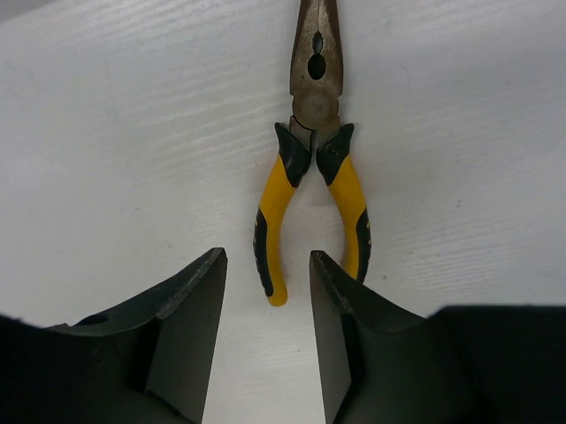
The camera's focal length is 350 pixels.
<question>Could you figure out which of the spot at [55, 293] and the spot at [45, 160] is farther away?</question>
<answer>The spot at [55, 293] is further.</answer>
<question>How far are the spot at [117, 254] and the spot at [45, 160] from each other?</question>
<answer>Approximately 0.060m.</answer>
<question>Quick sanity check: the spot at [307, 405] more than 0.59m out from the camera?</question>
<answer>no</answer>
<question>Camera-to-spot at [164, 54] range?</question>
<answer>Estimated at 0.143m.</answer>
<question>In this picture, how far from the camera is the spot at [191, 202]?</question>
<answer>It's 0.174m away.</answer>
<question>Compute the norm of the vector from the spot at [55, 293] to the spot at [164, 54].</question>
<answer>I'd say 0.162m.</answer>
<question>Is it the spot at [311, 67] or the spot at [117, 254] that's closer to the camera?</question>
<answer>The spot at [311, 67], it seems.</answer>
